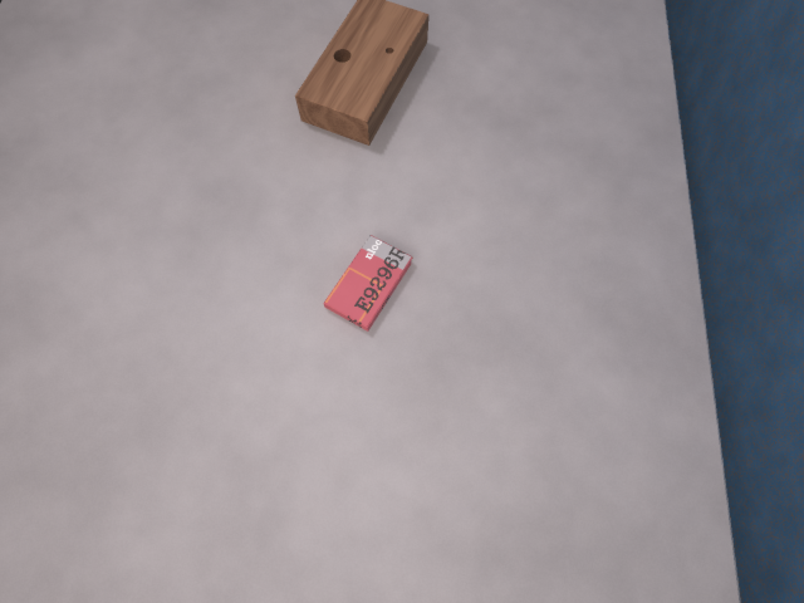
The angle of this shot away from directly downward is 21 degrees.
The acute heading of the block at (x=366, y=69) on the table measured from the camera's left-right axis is 66 degrees.
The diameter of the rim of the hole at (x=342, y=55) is 1.2cm.
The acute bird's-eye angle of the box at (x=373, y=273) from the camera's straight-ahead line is 29 degrees.
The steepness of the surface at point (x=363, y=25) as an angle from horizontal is 0 degrees.
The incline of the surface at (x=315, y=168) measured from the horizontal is 0 degrees.
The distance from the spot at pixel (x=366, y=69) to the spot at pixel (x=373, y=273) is 13.9cm.
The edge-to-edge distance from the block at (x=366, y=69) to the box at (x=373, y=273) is 7.1cm.
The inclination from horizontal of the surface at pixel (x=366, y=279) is 0 degrees.
